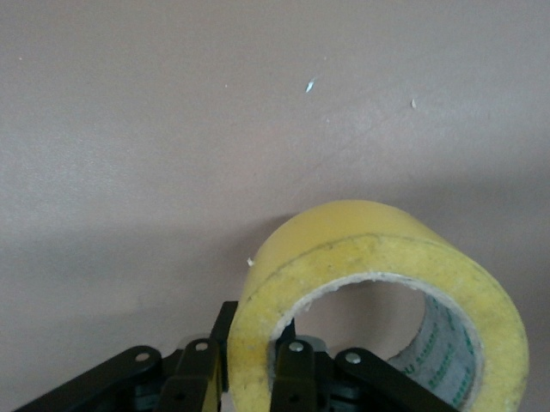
distance from camera to the tape seen at (x=379, y=250)? Answer in centimeters. Round it.

~11 centimeters

